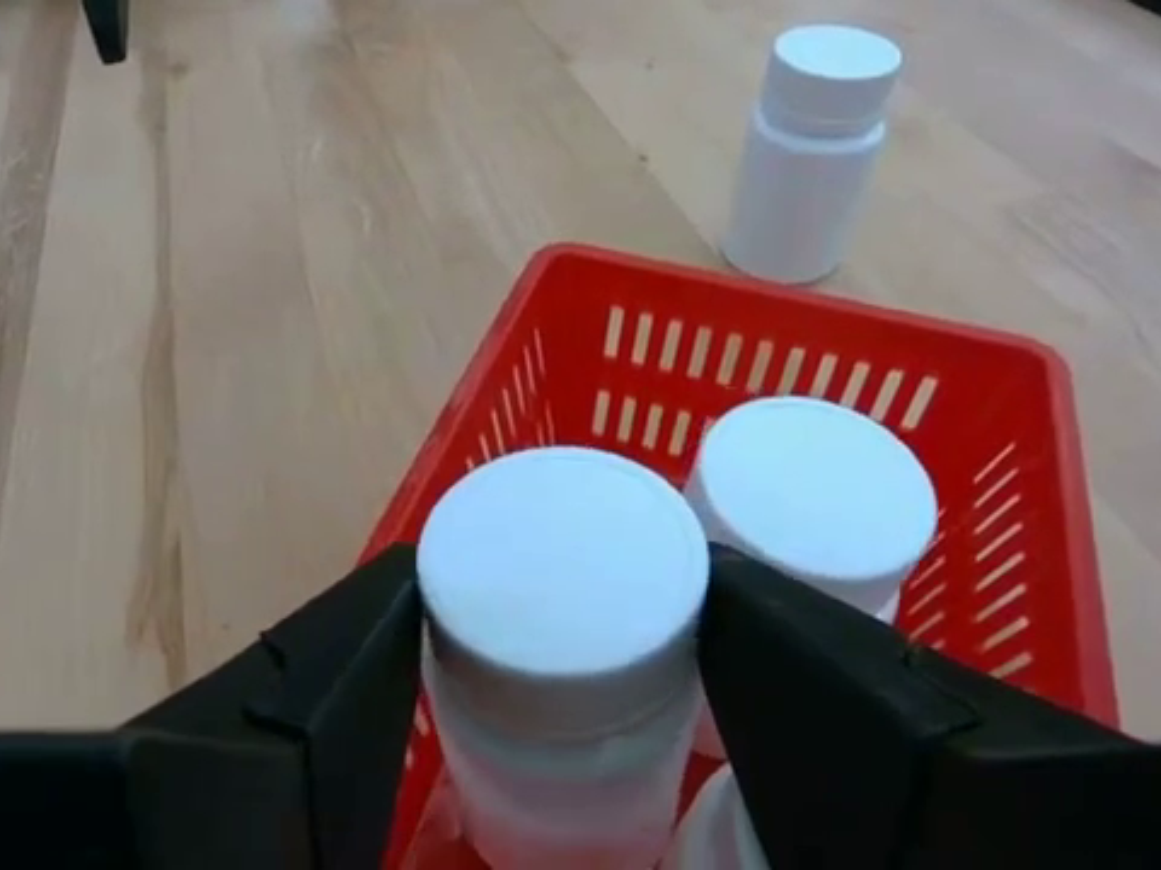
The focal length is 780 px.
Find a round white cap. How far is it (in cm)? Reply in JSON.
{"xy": [562, 566], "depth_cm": 9.3}
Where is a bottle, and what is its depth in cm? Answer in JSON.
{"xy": [816, 124], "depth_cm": 22.4}
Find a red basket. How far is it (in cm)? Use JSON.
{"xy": [605, 366], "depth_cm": 20.1}
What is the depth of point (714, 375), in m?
0.19
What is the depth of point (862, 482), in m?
0.12
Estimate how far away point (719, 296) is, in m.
0.18
